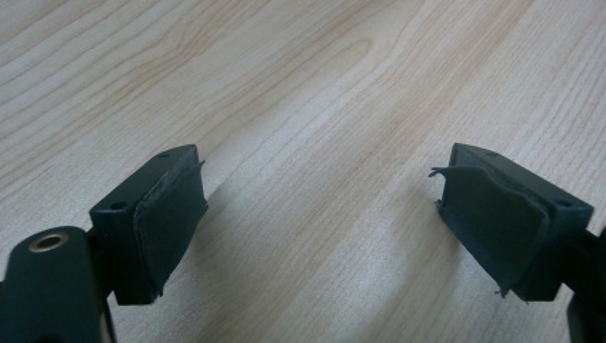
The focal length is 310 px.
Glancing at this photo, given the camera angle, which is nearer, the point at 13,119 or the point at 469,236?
the point at 469,236

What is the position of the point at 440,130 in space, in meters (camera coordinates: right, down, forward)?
(0.052, -0.016, 0.118)

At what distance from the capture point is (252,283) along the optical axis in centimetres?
9.7

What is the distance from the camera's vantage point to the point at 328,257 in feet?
0.328

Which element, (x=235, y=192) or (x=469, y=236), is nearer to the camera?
(x=469, y=236)

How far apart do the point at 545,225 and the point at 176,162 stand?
0.286ft

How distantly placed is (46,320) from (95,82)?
4.33 inches

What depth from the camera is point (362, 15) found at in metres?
0.141

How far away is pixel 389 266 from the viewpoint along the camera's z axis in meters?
0.099

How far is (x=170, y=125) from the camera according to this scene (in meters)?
0.119

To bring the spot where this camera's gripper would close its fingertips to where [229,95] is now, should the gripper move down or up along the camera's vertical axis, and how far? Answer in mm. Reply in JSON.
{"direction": "up", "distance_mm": 26}

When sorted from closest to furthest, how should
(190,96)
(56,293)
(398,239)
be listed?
(56,293)
(398,239)
(190,96)

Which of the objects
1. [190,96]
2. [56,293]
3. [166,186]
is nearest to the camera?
[56,293]

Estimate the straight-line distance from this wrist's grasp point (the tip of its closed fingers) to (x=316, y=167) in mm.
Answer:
5

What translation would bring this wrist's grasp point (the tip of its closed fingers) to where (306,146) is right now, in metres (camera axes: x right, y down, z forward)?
(-0.003, -0.005, 0.008)

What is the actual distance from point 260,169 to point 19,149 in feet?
0.299

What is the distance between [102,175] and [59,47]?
68 mm

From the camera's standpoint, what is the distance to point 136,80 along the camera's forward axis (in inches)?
4.99

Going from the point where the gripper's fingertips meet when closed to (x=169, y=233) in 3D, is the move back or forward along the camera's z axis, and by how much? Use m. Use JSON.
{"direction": "back", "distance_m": 0.032}

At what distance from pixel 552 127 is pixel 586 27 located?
0.197ft

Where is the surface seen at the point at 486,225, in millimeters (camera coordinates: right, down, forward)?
(47, 14, 79)

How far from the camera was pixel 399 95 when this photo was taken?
4.89 inches

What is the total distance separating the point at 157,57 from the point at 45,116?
49 millimetres

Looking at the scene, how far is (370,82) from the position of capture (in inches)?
4.98

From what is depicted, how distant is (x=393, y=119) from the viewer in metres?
0.120

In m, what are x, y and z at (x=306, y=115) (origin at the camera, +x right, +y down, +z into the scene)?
(0.001, -0.022, 0.121)

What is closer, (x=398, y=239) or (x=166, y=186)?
(x=166, y=186)
